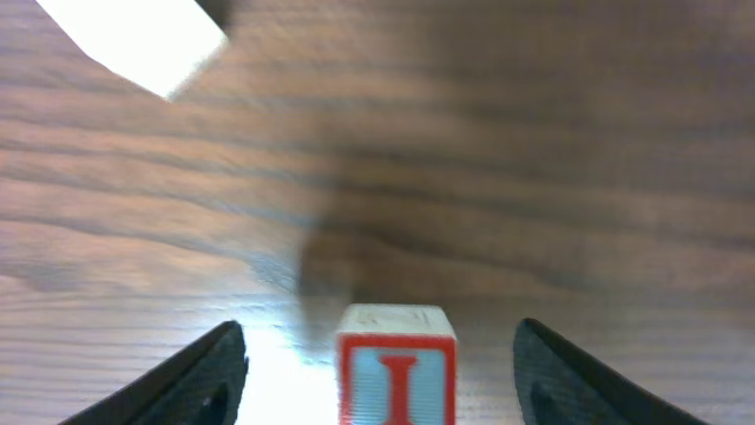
Operator: Which direction and how far sideways to align the fingertips with the red-edged block? Use a full sentence.
Robot: The left/right gap between the gripper fingers and the red-edged block measures 6 millimetres to the right.
Operator: How far vertically does the red-edged block sit from the gripper's forward line, in the gripper's own frame? Use a full sentence.
Robot: To bring the jaws onto the red-edged block vertically in the wrist view, the gripper should travel 4 millimetres up.
